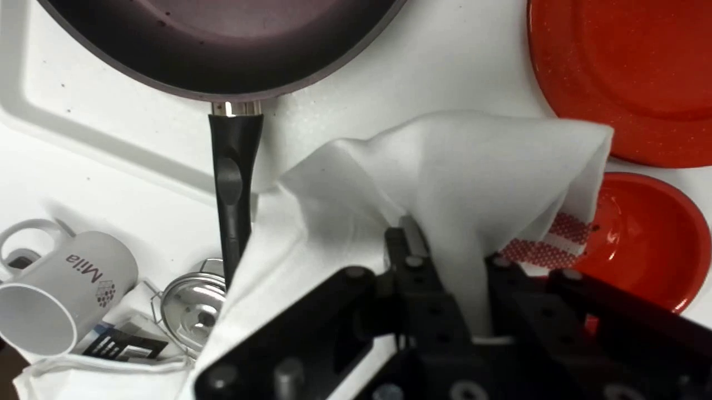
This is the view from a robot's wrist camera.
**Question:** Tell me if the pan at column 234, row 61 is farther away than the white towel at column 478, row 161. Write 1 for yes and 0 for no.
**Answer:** 1

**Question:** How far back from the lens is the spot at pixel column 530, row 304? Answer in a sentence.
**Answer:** Looking through the camera, the spot at pixel column 530, row 304 is about 10.1 cm away.

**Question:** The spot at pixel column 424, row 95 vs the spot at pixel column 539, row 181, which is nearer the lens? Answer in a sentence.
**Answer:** Of the spot at pixel column 424, row 95 and the spot at pixel column 539, row 181, the one in front from the camera's view is the spot at pixel column 539, row 181.

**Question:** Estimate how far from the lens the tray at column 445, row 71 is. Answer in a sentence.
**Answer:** The estimated depth of the tray at column 445, row 71 from the camera is 33.2 cm.

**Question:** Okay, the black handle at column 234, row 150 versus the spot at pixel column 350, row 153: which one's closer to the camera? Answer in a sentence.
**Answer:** Looking at the black handle at column 234, row 150 and the spot at pixel column 350, row 153, what sits nearer the lens is the spot at pixel column 350, row 153.

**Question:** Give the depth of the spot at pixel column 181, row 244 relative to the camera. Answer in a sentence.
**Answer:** Measured from the camera, the spot at pixel column 181, row 244 is 42.1 cm away.

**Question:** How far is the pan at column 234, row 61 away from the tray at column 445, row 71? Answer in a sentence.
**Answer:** The straight-line distance between the pan at column 234, row 61 and the tray at column 445, row 71 is 17.0 cm.

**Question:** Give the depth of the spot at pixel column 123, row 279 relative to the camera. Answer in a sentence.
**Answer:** Judging by eye, the spot at pixel column 123, row 279 is 41.7 cm from the camera.

